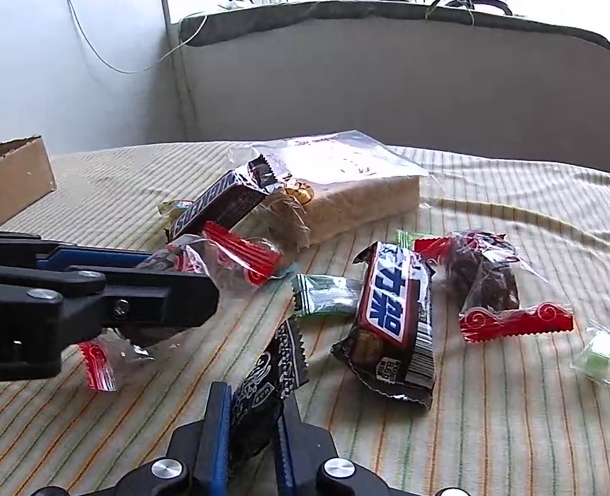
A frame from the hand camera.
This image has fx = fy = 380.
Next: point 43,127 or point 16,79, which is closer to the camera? point 16,79
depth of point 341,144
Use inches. 10.1 inches
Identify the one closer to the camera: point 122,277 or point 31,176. point 122,277
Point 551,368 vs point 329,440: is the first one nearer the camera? no
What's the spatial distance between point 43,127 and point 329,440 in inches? 24.9 inches
